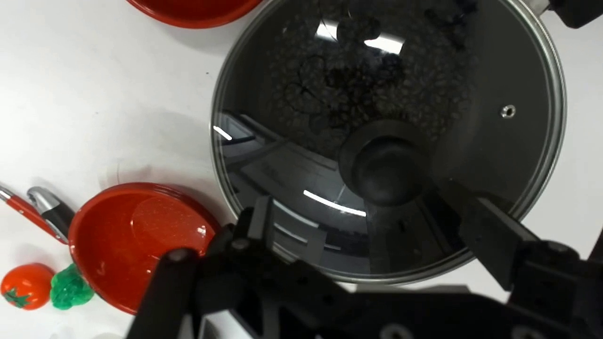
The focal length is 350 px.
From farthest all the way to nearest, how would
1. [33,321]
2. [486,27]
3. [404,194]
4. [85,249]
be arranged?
[33,321] → [85,249] → [486,27] → [404,194]

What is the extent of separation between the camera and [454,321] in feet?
0.28

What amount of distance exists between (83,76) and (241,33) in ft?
0.69

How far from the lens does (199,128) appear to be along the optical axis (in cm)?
36.6

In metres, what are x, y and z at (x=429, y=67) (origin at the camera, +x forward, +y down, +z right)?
(0.287, -0.086, 0.106)

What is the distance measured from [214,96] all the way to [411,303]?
21.2 cm

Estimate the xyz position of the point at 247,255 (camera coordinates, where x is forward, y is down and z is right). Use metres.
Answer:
(0.109, 0.027, -0.017)

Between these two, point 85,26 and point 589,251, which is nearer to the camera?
point 85,26

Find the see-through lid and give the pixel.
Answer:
(292, 155)

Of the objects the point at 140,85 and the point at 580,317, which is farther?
the point at 140,85

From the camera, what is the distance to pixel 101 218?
0.37 metres

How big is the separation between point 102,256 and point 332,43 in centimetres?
33.0

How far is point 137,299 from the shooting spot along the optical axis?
0.39 m

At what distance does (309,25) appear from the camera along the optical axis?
10.94 inches

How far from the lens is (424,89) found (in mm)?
294

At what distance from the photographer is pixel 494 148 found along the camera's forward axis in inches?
10.63

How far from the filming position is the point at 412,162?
206 mm

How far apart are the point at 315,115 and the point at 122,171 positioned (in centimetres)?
23.8
